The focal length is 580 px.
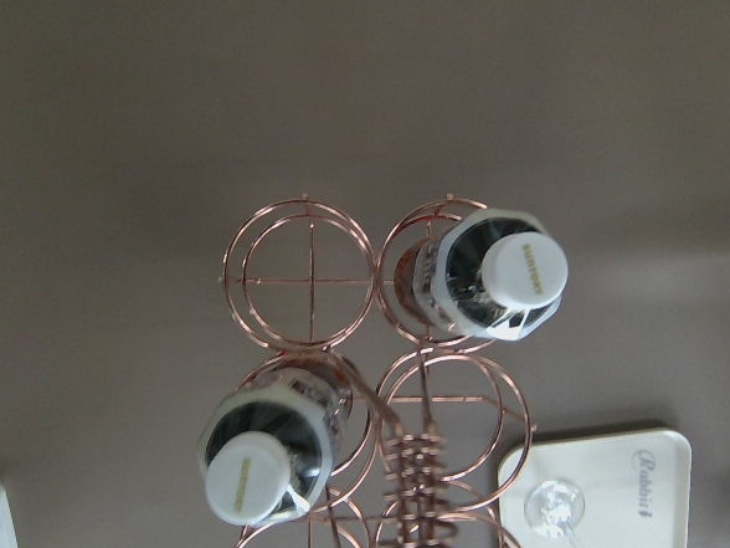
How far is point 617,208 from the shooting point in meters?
0.58

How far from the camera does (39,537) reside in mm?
639

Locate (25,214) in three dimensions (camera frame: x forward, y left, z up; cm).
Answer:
(54.7, 32.1, 5.6)

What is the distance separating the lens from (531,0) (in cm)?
52.2

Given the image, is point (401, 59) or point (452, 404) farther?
point (452, 404)

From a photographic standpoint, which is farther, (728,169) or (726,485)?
(726,485)

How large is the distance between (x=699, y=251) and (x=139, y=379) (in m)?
0.59

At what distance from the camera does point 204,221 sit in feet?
1.83

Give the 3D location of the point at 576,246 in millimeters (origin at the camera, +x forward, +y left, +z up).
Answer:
(586, -215, 28)

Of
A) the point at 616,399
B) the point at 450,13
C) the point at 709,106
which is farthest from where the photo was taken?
the point at 616,399

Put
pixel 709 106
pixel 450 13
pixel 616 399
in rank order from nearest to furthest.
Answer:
pixel 450 13
pixel 709 106
pixel 616 399

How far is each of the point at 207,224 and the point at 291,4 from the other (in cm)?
21.4

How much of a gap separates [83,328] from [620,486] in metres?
0.61

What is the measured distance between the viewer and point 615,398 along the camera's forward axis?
0.63 m

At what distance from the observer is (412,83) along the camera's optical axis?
0.54 metres

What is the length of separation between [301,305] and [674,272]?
389 mm

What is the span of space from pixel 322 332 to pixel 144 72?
295 mm

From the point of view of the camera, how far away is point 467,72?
1.758 ft

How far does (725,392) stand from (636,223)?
22.9 centimetres

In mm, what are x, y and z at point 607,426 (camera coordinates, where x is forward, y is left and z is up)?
(641, -271, -171)

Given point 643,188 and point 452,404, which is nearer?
point 643,188

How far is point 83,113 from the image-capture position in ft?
1.73

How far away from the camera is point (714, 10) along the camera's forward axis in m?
0.53
